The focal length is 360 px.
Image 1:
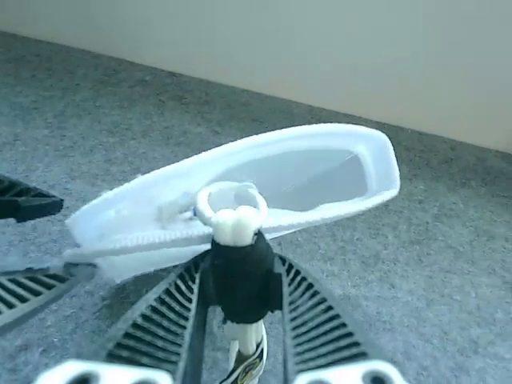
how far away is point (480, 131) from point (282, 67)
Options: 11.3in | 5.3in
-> 11.3in
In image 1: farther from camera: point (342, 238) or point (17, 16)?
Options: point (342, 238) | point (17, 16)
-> point (17, 16)
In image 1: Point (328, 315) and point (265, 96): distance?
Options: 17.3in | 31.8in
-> 17.3in
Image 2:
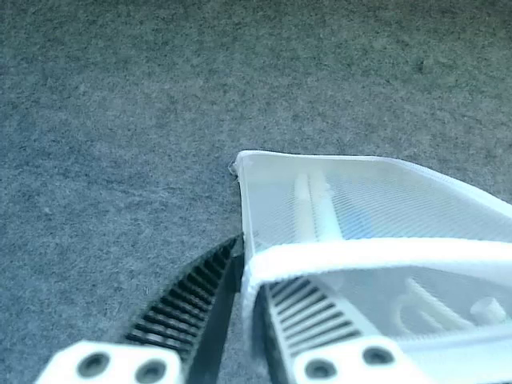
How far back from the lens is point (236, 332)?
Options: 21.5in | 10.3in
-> 10.3in
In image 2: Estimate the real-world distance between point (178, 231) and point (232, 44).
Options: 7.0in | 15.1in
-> 7.0in
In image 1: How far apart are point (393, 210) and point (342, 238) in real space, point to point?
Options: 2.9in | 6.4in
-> 2.9in
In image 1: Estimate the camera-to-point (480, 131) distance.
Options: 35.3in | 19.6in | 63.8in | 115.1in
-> 19.6in
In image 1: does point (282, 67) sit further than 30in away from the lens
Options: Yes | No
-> No
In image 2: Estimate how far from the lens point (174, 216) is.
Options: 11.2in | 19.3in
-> 11.2in
